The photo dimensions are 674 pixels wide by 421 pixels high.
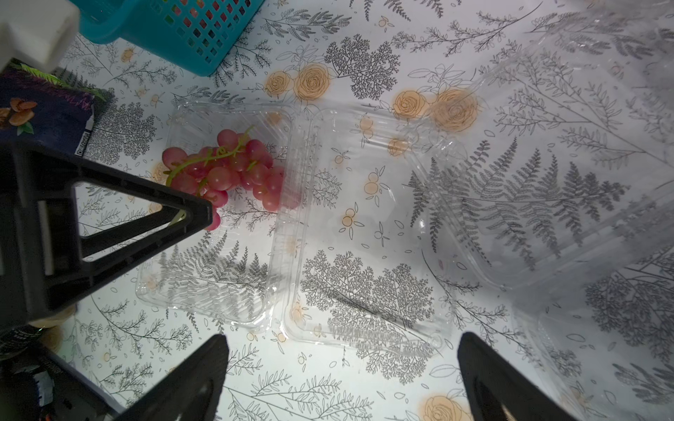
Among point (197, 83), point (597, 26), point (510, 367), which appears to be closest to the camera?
point (510, 367)

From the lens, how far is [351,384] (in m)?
0.205

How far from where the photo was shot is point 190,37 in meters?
0.238

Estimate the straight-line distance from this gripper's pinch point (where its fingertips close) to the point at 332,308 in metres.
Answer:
0.126

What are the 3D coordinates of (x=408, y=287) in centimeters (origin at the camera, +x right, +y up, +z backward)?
(5.9, -6.1, -20.4)

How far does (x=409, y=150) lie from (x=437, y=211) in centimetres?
5.8

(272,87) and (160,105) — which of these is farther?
(160,105)

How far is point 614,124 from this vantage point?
7.24 inches

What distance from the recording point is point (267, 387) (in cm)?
22.2

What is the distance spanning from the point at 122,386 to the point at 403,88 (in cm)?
42.3

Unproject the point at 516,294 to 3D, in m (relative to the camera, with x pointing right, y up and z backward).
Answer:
(0.139, -0.060, -0.185)

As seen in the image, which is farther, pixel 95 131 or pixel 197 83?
pixel 95 131

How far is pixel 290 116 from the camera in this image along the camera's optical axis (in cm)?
25.6

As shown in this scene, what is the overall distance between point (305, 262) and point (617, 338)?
0.792 ft

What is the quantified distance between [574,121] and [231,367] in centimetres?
36.8

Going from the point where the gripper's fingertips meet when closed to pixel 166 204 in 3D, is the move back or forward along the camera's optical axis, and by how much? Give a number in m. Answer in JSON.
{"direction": "forward", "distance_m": 0.034}

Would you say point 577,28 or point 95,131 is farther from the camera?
point 95,131

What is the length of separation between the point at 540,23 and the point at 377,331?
11.39 inches

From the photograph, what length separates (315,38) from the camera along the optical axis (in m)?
0.261

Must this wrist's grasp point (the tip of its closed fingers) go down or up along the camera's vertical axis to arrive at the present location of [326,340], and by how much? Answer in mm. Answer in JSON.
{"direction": "down", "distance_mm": 58}

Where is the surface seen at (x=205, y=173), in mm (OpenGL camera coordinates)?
(-117, 32, -207)

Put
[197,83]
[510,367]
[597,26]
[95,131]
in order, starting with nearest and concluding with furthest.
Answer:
[510,367]
[597,26]
[197,83]
[95,131]

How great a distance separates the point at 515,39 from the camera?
0.211 m

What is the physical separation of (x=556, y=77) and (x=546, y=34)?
0.127ft

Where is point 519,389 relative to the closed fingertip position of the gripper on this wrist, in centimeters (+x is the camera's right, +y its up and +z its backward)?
(5.1, 0.3, 2.8)

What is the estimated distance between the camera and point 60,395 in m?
0.265

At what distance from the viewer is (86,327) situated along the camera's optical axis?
0.285m
